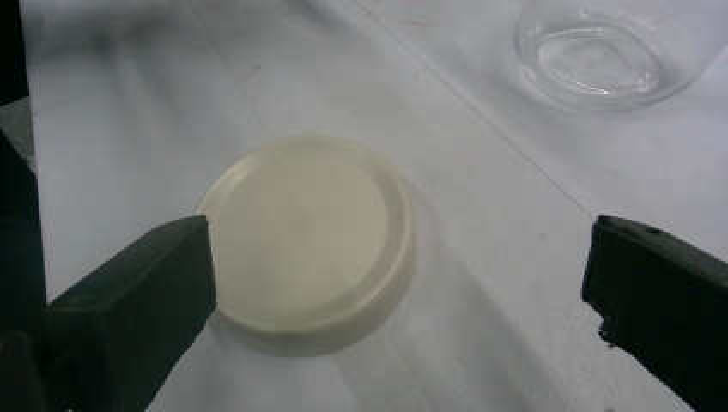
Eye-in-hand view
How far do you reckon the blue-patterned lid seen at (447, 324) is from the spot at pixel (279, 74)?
I can't spot any blue-patterned lid.
distance from camera to the spot at pixel (582, 98)?
18.0cm or so.
Need to know the nearer one: the spot at pixel (697, 136) or the lid.
The closer one is the lid.
